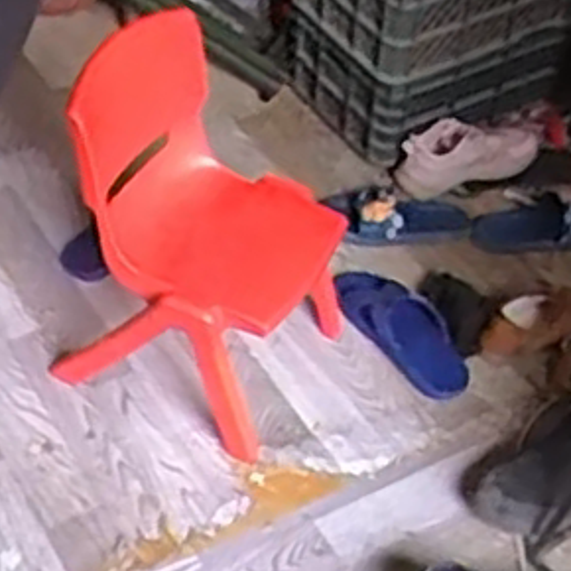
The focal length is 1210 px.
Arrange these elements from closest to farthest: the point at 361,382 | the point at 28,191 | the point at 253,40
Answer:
1. the point at 361,382
2. the point at 28,191
3. the point at 253,40

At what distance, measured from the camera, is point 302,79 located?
2.186 meters

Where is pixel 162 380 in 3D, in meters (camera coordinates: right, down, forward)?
(-0.179, 0.138, 1.743)

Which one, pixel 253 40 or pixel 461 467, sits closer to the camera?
pixel 461 467

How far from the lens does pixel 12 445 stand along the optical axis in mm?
1669

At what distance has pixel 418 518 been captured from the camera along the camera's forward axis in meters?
1.633

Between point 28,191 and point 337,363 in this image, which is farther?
point 28,191

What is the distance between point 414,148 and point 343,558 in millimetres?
786

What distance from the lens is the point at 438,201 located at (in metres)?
2.041

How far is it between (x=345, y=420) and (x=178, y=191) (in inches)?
16.32

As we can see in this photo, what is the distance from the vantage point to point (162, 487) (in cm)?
163.7

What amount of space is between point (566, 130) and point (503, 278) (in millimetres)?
412

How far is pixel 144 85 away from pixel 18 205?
0.538 metres

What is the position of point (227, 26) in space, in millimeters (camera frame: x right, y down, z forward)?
(-109, -484, 2287)

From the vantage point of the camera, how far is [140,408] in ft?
5.657

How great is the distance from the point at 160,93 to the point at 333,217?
0.300 meters

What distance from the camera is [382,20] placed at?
1.965 metres

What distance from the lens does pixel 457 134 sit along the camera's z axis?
207.0 cm

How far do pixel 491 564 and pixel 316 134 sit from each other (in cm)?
86.9

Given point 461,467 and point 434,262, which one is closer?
point 461,467

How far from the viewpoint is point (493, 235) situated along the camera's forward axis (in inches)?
78.49

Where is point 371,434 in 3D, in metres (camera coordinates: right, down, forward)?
(0.124, 0.215, 1.746)

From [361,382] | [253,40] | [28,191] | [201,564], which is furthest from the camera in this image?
[253,40]
